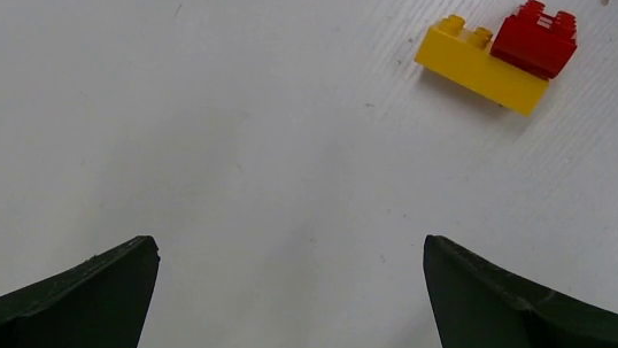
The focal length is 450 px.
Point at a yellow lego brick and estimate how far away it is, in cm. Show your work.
Location: (455, 52)
Edge pixels: (426, 33), (543, 92)
Apparent size = sqrt((543 - 426)^2 + (92 - 33)^2) = 131 px
Physical size: about 6.3 cm
Distance from the camera = focal length * physical size / apparent size = 450 * 6.3 / 131 = 21.6 cm
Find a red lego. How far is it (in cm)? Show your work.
Location: (537, 41)
Edge pixels: (504, 21), (572, 53)
Apparent size = sqrt((572 - 504)^2 + (53 - 21)^2) = 75 px
Physical size: about 3.1 cm
Distance from the camera = focal length * physical size / apparent size = 450 * 3.1 / 75 = 18.6 cm
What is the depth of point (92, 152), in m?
0.333
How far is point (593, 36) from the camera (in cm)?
23.2
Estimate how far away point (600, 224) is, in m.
0.236
